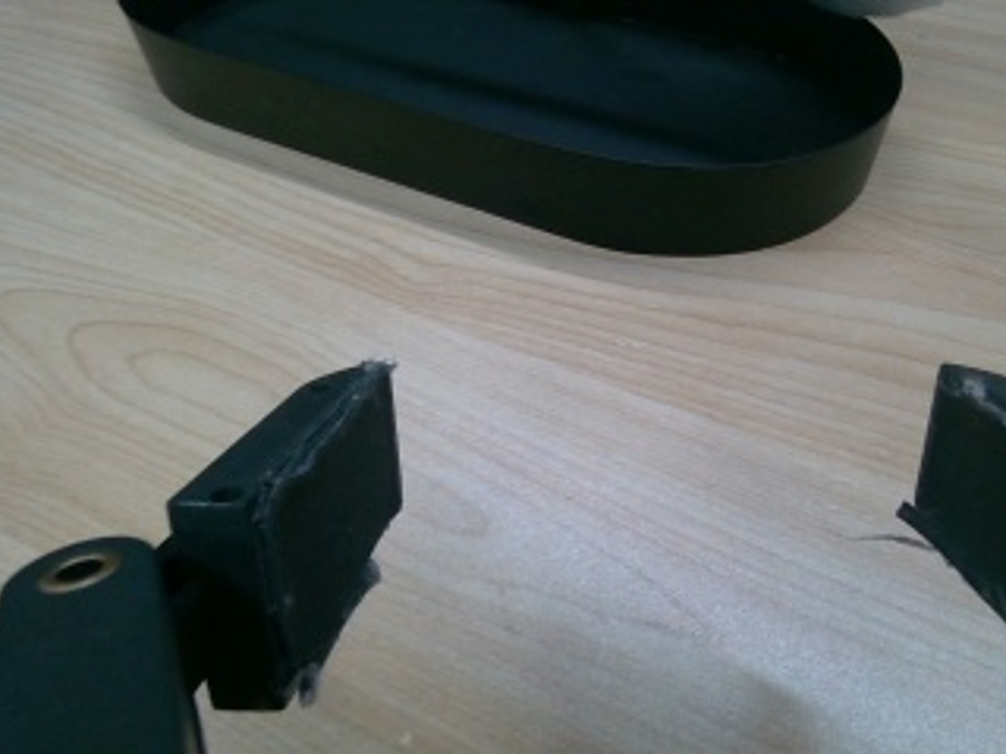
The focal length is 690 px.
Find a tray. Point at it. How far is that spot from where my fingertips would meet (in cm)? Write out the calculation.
Where the fingertips would meet: pixel (656, 416), depth: about 11.2 cm
Tray: pixel (567, 174), depth: about 18.8 cm
Ahead = object depth - fingertip depth = 18.8 - 11.2 = 7.6 cm
Right of the fingertips: about -1.8 cm
Down from the fingertips: about -6.2 cm
Total distance = sqrt(ahead^2 + right^2 + down^2) = sqrt(7.6^2 + (-1.8)^2 + (-6.2)^2) = 10.0 cm
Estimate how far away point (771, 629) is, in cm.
12.9
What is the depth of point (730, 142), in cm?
24.1
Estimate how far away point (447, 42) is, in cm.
28.8
